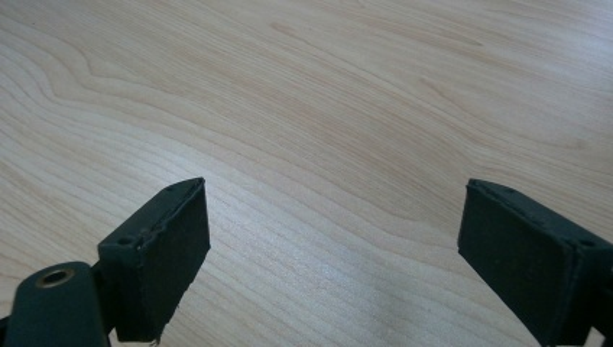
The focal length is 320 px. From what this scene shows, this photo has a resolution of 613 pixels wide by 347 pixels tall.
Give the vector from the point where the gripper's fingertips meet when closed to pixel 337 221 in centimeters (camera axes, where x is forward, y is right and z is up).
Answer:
(4.1, 0.7, -1.7)

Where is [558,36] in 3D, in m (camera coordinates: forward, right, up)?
(0.228, 0.185, 0.100)

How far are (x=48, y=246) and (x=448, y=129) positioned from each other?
0.216m

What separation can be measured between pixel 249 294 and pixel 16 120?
6.97 inches

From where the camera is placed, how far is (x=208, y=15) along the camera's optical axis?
0.241 meters

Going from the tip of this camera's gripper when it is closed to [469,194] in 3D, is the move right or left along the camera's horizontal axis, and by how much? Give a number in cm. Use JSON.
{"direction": "right", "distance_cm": 3.9}

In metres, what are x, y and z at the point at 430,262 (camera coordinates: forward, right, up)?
(0.143, 0.057, -0.041)

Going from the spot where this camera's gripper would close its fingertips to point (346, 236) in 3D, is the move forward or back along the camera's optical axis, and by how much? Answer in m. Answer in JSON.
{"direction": "forward", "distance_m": 0.037}

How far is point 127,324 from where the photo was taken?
0.066 metres

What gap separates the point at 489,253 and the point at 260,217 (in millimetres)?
100

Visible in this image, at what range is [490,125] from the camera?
185mm

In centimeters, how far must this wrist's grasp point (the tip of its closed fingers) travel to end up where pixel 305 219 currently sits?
4.6

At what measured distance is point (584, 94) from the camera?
0.198 metres

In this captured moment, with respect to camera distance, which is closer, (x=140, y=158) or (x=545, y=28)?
(x=140, y=158)

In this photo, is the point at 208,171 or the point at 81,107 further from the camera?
the point at 81,107

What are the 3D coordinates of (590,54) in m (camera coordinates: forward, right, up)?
(0.218, 0.199, 0.083)

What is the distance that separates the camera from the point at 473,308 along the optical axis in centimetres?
13.3

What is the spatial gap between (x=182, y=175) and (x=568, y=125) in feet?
0.737

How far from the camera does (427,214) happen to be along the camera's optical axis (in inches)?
6.13

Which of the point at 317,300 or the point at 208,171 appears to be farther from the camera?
the point at 208,171

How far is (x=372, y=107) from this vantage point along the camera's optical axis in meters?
0.192

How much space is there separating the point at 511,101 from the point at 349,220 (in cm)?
13.3

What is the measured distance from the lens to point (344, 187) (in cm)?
16.3

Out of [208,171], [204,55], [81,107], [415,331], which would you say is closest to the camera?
[415,331]

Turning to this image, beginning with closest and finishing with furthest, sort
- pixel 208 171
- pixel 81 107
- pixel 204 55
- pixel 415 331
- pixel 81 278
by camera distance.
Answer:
pixel 81 278 → pixel 415 331 → pixel 208 171 → pixel 81 107 → pixel 204 55

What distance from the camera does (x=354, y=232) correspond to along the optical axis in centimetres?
15.1

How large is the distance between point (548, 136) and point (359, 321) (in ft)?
0.503
